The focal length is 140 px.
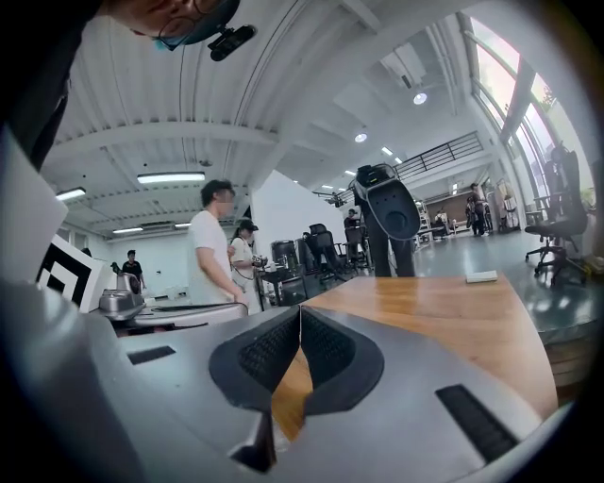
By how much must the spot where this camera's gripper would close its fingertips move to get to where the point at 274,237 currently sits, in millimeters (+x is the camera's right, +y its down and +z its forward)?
(-712, -100, 3430)

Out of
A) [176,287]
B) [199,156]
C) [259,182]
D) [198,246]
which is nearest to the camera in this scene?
[198,246]

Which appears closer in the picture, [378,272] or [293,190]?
[378,272]

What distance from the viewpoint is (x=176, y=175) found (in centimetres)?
173.1

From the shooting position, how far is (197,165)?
2085 millimetres

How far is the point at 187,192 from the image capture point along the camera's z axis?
281.7cm

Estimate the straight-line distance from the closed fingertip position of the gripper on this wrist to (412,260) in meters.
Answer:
1.338

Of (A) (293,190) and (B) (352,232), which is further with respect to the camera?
(A) (293,190)

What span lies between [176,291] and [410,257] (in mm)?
6953

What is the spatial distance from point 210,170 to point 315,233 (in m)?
2.374

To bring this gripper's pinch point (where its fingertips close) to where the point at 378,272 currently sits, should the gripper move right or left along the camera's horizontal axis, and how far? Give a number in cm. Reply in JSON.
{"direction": "right", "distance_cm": 69.6}

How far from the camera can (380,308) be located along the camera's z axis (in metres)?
0.547

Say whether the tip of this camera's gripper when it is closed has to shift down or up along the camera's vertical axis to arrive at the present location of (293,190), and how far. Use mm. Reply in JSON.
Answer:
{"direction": "up", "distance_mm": 1587}

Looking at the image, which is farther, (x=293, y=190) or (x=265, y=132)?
(x=293, y=190)

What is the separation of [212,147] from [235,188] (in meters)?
1.494

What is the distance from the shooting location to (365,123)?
4.716 metres

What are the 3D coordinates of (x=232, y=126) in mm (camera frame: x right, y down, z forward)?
(-942, -1510, 1509)

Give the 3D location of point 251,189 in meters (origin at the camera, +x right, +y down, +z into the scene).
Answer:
(-1.219, -1.190, 3.184)

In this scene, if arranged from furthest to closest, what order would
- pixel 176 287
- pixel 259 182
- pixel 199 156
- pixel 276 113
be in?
pixel 176 287 → pixel 259 182 → pixel 199 156 → pixel 276 113

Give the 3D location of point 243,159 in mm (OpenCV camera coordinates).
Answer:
(-1095, -1477, 2349)

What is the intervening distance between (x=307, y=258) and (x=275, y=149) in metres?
2.706

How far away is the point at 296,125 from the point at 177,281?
20.963 feet

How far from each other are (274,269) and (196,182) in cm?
267.8

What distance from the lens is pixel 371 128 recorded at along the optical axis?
507.8cm

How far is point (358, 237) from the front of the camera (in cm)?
267.4

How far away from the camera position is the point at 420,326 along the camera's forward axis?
34.4 cm

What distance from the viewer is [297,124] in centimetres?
152.8
